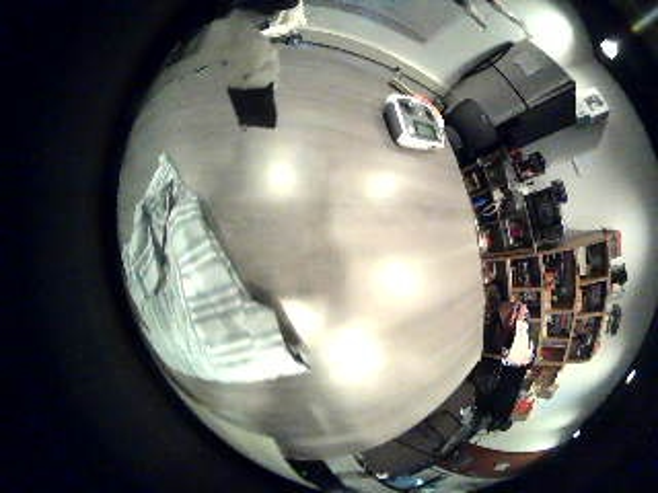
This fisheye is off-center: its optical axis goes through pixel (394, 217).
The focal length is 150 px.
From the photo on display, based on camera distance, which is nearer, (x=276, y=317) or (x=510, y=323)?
(x=276, y=317)

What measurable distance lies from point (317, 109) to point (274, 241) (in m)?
0.269

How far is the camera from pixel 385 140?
1.112ft

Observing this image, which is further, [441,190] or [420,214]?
[441,190]

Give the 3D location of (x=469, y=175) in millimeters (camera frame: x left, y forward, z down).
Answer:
(-1018, 1931, -564)

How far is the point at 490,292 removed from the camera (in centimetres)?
166.5

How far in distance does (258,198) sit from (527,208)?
6.764 ft

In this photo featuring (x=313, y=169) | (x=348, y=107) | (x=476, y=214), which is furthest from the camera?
(x=476, y=214)

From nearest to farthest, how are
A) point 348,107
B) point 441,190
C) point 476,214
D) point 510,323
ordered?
point 348,107, point 441,190, point 510,323, point 476,214

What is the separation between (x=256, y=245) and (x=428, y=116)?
0.480 metres

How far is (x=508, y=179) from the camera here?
63.15 inches

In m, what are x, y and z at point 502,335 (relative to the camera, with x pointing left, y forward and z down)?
(-0.918, 0.918, 1.012)

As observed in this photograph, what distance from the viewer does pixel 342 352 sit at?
7.07 inches

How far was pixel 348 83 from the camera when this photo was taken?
1.068 feet

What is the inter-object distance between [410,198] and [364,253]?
158mm

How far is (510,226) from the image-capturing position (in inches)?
57.60

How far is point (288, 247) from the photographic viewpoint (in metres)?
0.185

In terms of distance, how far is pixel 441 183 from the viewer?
1.363 feet

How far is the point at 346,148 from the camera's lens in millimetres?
275

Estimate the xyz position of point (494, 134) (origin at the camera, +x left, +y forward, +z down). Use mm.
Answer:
(-790, 996, -655)

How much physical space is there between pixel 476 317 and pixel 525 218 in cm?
177.0

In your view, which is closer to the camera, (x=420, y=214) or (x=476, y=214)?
(x=420, y=214)

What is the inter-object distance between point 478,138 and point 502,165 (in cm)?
92.9
